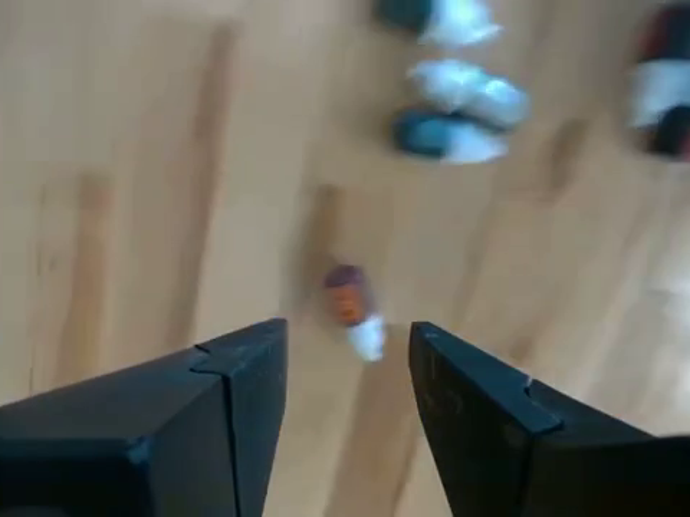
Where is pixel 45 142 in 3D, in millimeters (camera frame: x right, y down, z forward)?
(-126, -49, 186)

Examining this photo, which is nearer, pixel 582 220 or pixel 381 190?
pixel 381 190

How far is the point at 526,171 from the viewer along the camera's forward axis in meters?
0.232

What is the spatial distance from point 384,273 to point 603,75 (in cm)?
13.7

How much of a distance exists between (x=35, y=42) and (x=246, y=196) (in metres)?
0.103

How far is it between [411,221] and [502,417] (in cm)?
16.7

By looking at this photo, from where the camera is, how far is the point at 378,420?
263 millimetres

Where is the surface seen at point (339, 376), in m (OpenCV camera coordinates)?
(-0.003, 0.063, 0.249)

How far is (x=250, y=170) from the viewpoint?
207 mm

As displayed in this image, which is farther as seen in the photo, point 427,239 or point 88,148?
point 427,239

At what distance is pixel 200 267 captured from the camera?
0.706 feet

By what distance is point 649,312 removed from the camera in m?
0.274

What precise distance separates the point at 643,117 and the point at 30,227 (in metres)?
0.287

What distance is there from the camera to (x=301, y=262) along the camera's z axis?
22.4cm

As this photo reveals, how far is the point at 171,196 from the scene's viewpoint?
0.666 feet

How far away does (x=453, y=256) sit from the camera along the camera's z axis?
0.784ft

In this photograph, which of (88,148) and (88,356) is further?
(88,356)

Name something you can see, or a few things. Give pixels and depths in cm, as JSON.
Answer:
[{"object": "small red-brown bottle", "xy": [348, 305], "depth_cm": 23.5}]
